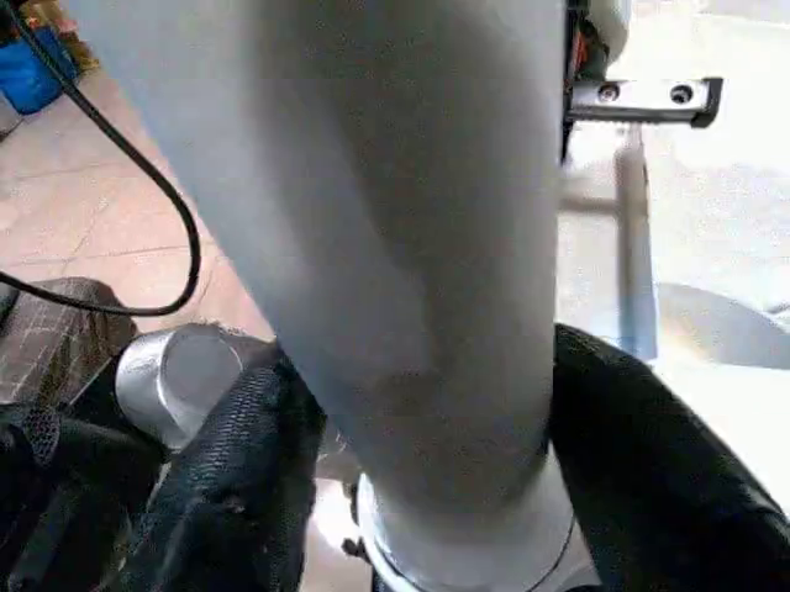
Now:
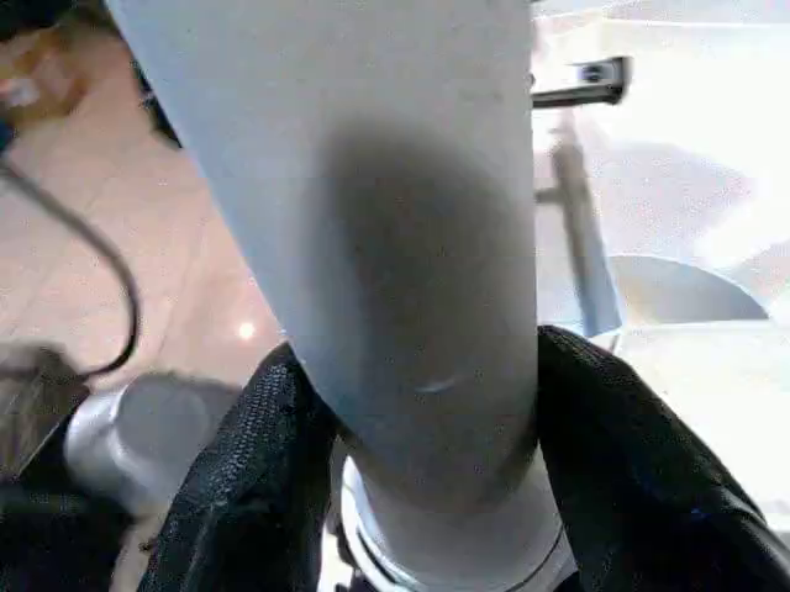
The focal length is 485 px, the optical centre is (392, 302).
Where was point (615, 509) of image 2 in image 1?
on the gripper
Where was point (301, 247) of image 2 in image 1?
moved
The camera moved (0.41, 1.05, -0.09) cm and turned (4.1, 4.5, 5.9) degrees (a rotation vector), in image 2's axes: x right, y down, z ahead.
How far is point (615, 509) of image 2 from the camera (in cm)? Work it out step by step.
Same point in image 1: it moves with the camera, so can't triangulate
Estimated depth ≈ 6.7 cm
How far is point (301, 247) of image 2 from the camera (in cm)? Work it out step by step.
Same point in image 1: it moved, so can't triangulate
Estimated depth ≈ 5.7 cm
